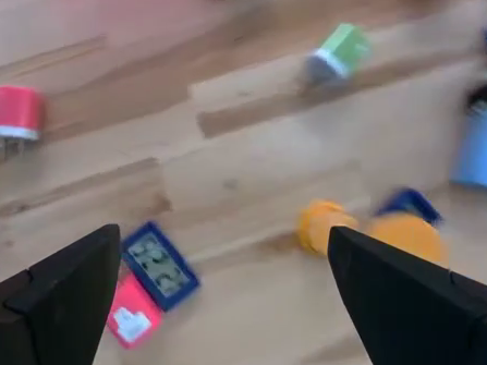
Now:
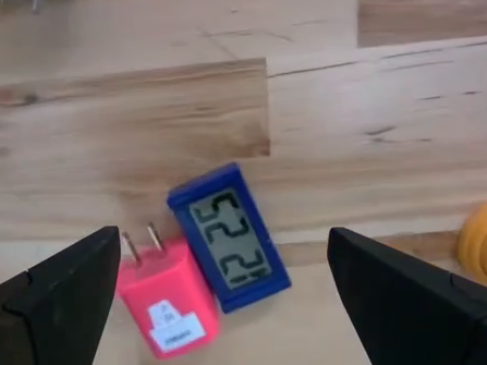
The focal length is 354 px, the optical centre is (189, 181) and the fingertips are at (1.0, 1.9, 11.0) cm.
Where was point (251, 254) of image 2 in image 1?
[173, 271]
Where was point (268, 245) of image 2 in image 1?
[182, 264]
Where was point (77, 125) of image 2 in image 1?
[54, 217]
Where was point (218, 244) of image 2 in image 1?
[151, 269]
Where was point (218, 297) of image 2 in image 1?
[157, 302]
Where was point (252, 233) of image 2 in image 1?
[170, 258]
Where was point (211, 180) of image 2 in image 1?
[138, 232]
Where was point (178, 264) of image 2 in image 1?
[127, 283]
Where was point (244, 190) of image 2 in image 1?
[159, 233]
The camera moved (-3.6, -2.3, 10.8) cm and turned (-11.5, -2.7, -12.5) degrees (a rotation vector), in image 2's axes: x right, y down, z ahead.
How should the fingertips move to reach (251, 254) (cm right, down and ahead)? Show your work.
Same point in image 1: (173, 271)
Lens distortion: small
With the camera's turn undone = (173, 271) rotated by (11.5, 2.7, 12.5) degrees = (179, 195)
Parallax in x = 179 - 251 = -72 px
Pixels from centre = 179 - 189 = -10 px
Depth = (focal length × move right - pixels from centre × move ahead) / parallax = (354 × (-3.6) - (-10) × 10.8) / (-72) = (-1274.4 - (-108)) / (-72) = -1166.4 / (-72) = 16.2 cm
Right of the camera = (x - centre x) × depth / focal length = (251 - 189) × 16.2 / 354 = 2.8 cm
Down from the camera = (y - centre y) × depth / focal length = (254 - 181) × 16.2 / 354 = 3.3 cm
Offset = (right, down, depth) - fingertips = (2.8, 3.3, 16.2) - (1.0, 1.9, 11.0) = (1.8, 1.4, 5.2) cm
Between the fingers? no
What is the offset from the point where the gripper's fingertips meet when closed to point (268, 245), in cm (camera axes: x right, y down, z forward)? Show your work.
Same point in image 1: (182, 264)
Lens distortion: small
With the camera's turn undone = (182, 264) rotated by (11.5, 2.7, 12.5) degrees = (189, 190)
Parallax in x = 189 - 268 = -79 px
Pixels from centre = 189 - 189 = 0 px
Depth = (focal length × move right - pixels from centre × move ahead) / parallax = (354 × (-3.6) - 0 × 10.8) / (-79) = (-1274.4 - 0) / (-79) = -1274.4 / (-79) = 16.1 cm
Right of the camera = (x - centre x) × depth / focal length = (268 - 189) × 16.1 / 354 = 3.6 cm
Down from the camera = (y - centre y) × depth / focal length = (245 - 181) × 16.1 / 354 = 2.9 cm
Offset = (right, down, depth) - fingertips = (3.6, 2.9, 16.1) - (1.0, 1.9, 11.0) = (2.6, 1.0, 5.1) cm
Between the fingers? no
